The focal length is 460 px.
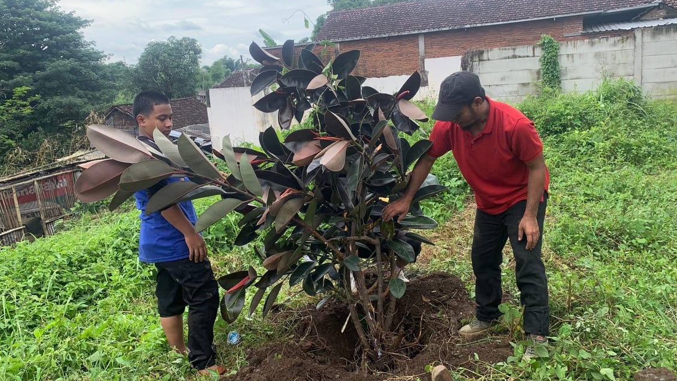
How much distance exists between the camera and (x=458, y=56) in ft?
49.9

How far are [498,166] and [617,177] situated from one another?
10.7ft

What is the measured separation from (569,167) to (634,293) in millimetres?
3088

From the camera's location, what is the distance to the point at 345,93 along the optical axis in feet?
7.31

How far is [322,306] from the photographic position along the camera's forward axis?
2.63 metres

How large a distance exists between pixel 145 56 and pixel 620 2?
2869 centimetres

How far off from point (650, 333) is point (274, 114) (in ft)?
45.8

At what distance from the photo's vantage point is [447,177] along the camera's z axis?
533 cm

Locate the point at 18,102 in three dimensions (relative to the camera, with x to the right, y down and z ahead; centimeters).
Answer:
(-1391, -382, 1987)

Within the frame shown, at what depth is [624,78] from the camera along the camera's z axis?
8212 mm

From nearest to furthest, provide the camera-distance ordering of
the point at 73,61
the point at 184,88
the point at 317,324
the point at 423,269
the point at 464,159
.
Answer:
the point at 464,159 < the point at 317,324 < the point at 423,269 < the point at 73,61 < the point at 184,88

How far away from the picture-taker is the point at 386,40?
1985cm

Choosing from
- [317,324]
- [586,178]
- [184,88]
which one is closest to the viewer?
[317,324]

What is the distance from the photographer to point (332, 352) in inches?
103

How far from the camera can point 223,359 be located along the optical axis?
8.46 feet

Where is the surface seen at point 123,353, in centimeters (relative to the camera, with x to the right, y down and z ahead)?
(-126, 96, 269)

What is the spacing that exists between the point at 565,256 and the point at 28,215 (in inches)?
446

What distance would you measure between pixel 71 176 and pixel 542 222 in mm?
12118

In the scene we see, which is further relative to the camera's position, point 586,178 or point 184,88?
point 184,88

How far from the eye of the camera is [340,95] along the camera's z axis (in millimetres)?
2270

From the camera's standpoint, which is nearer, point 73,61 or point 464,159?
point 464,159

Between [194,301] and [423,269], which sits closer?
[194,301]

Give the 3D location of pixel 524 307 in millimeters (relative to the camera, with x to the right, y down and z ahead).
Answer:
(909, 575, 2232)
